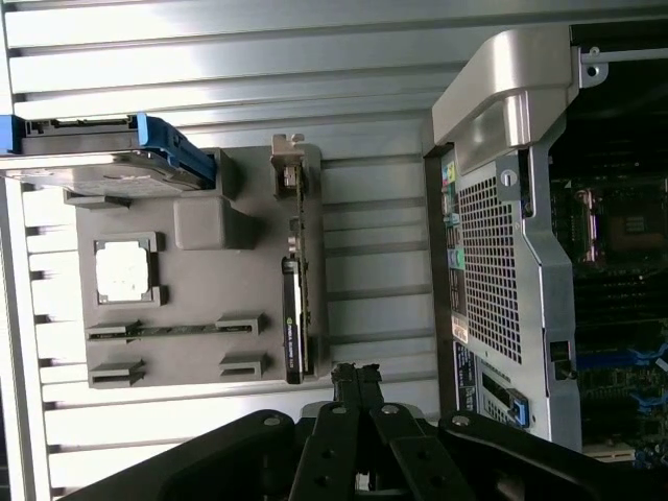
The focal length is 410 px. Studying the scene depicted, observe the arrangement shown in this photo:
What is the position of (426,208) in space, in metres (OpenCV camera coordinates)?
(0.081, -0.041, 0.356)

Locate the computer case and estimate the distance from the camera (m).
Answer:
[500, 240], 0.247 m

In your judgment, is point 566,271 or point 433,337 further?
point 433,337

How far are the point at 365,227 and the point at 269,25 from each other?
0.20m

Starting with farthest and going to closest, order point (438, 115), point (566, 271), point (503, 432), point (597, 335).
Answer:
point (597, 335), point (438, 115), point (566, 271), point (503, 432)

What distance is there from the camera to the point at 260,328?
1.179 feet

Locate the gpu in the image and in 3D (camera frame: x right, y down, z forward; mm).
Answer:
(294, 272), at (-27, 12, 290)

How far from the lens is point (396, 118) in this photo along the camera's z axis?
36.8 cm

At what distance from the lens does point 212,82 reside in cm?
36.7

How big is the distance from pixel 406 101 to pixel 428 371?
0.800 feet

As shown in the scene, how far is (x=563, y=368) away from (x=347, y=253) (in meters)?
0.20

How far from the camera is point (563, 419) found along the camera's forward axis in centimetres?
20.6

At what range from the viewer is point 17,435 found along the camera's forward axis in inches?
14.74

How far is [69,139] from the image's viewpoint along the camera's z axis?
0.21m

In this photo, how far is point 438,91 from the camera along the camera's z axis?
1.208 feet

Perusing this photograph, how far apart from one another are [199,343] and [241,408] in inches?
2.79

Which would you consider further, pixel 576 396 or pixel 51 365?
pixel 51 365

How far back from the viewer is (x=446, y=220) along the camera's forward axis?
34.7 centimetres

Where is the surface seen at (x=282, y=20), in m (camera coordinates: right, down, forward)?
(-0.045, -0.211, 0.365)

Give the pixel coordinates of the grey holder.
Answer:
(197, 282)
